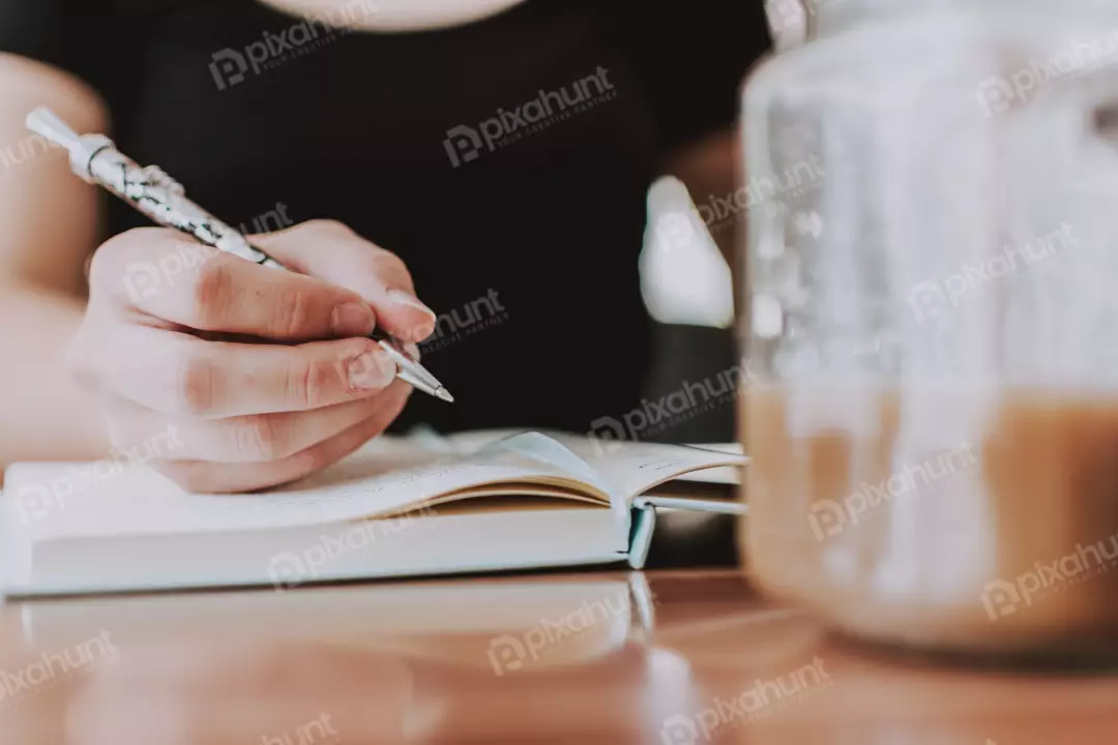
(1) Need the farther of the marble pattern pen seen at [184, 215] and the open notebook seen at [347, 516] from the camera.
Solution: marble pattern pen
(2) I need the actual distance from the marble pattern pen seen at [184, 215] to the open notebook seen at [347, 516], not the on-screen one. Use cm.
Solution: 10.7
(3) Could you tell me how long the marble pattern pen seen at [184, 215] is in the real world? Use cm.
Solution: 13.8
